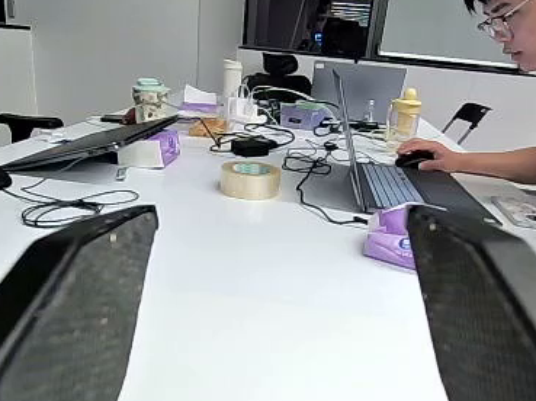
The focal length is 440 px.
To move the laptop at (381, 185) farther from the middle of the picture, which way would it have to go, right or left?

Right.

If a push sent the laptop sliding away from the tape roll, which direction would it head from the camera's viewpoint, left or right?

Right.

